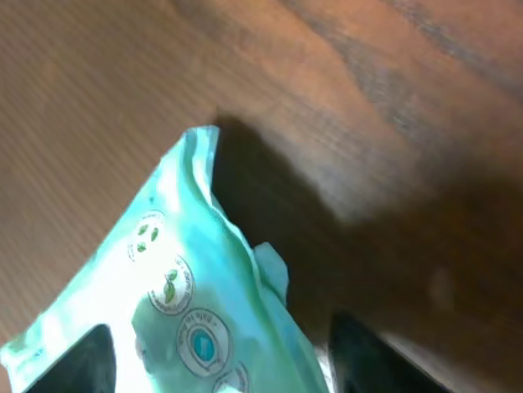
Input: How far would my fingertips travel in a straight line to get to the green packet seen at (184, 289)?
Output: I'd put it at 17 millimeters.
